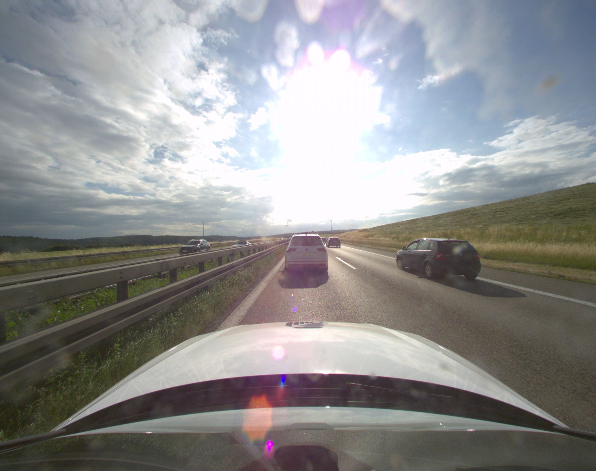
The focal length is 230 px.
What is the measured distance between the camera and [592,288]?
650 centimetres

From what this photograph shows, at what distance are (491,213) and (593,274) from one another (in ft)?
208

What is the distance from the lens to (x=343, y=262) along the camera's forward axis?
13.5 metres

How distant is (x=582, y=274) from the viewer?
8656 millimetres

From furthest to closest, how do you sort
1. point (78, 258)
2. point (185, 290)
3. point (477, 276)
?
point (78, 258)
point (477, 276)
point (185, 290)

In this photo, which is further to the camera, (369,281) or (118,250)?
(118,250)

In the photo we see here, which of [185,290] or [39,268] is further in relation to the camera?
[39,268]

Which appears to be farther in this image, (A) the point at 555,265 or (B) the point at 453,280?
(A) the point at 555,265

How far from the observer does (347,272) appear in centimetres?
949

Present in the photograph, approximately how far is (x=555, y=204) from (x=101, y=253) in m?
74.7

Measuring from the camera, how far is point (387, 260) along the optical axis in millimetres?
14357

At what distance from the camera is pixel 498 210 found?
5971cm

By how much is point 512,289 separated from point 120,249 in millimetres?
28302

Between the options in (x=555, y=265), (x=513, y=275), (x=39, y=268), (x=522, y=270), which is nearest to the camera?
(x=513, y=275)

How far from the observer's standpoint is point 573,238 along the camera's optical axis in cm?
1883

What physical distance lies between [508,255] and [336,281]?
13240 millimetres

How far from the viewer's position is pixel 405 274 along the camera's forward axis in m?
8.97

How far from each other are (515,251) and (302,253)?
14.4m

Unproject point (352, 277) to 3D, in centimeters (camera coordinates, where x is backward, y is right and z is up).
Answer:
(-826, 197, -151)

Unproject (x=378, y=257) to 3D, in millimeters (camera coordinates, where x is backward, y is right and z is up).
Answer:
(-16511, 5834, -1543)

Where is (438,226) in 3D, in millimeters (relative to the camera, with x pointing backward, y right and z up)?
(-58749, 36373, 2287)

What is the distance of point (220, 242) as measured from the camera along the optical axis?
4812 cm

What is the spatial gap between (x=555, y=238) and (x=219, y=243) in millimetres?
45855
